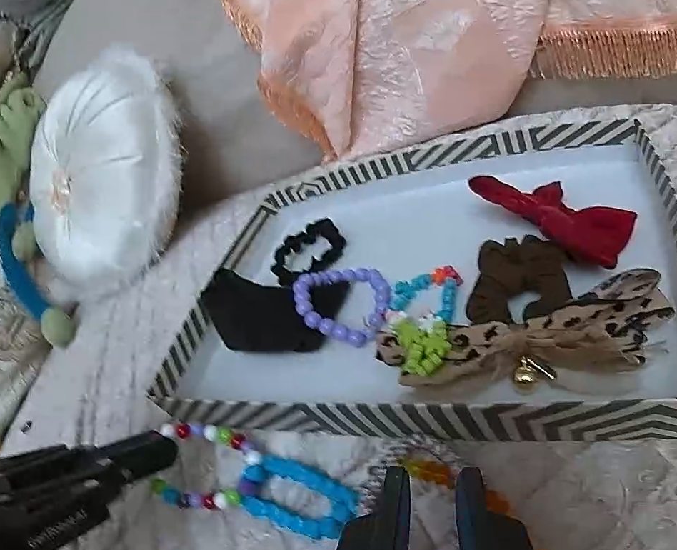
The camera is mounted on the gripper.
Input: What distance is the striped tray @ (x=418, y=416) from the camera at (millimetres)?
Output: 173mm.
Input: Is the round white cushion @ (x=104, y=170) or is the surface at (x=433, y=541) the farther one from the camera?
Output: The round white cushion @ (x=104, y=170).
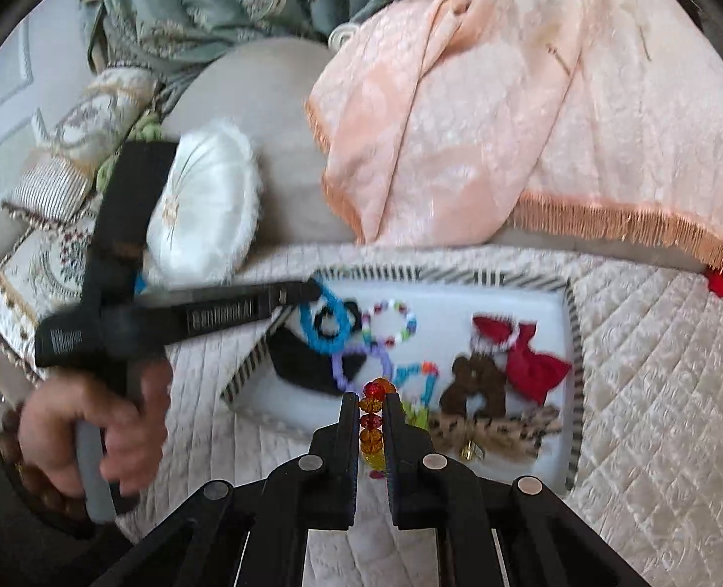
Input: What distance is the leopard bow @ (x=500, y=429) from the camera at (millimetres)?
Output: 194mm.
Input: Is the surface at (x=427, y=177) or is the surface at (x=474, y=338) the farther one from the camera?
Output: The surface at (x=427, y=177).
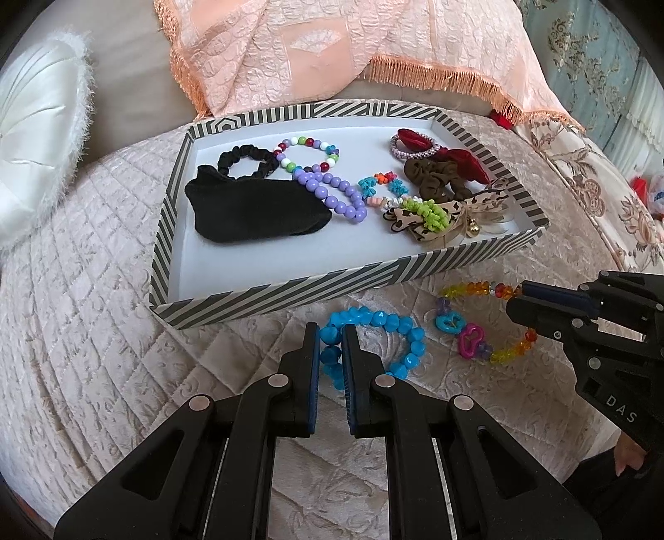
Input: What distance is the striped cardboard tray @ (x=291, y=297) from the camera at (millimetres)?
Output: 145mm.
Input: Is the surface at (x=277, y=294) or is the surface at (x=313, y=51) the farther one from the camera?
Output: The surface at (x=313, y=51).
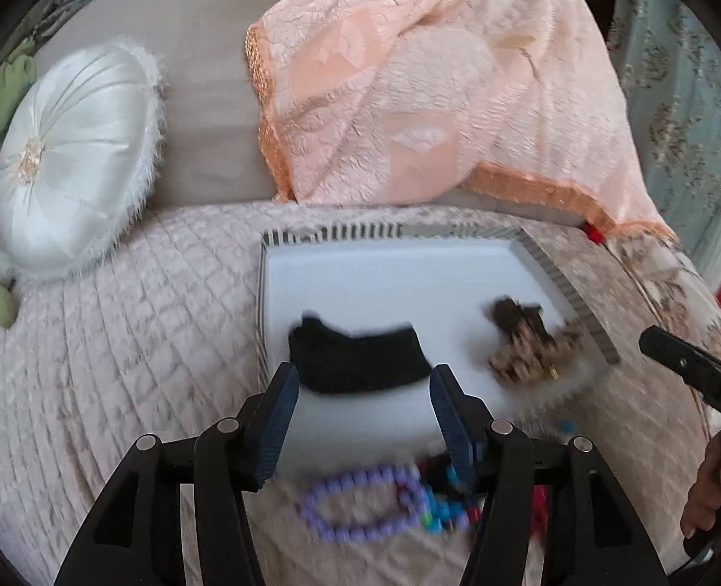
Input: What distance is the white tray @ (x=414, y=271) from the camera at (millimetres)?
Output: 310mm.
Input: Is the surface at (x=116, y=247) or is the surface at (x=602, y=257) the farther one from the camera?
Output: The surface at (x=602, y=257).
